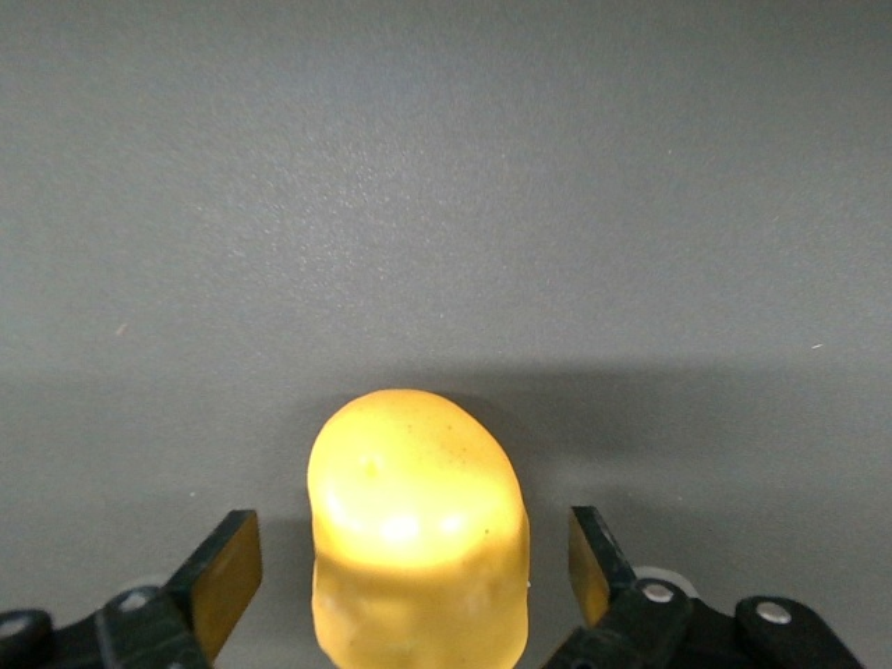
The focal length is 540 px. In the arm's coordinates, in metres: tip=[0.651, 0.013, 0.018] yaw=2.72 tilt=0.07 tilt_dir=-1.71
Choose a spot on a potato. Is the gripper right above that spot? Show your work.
Potato: pixel (416, 517)
Where the gripper would land: (416, 544)
Gap right in the image ≈ 0.002 m
Gap up in the image ≈ 0.016 m
Image right, in the arm's axes = (cos(yaw), sin(yaw)) = (cos(2.72), sin(2.72)) = (-0.912, 0.409)
Image up, in the arm's axes = (-sin(yaw), cos(yaw)) = (-0.409, -0.912)
Move = gap right × image right + gap up × image up = 0.002 × (-0.912, 0.409) + 0.016 × (-0.409, -0.912) = (-0.008, -0.014) m
Goal = tip + move = (0.651, 0.013) + (-0.008, -0.014) = (0.643, -0.001) m
Length of the move = √((-0.008)² + (-0.014)²) = 0.016 m
Lined up (within 0.02 m)? 0.016 < 0.02, so yes
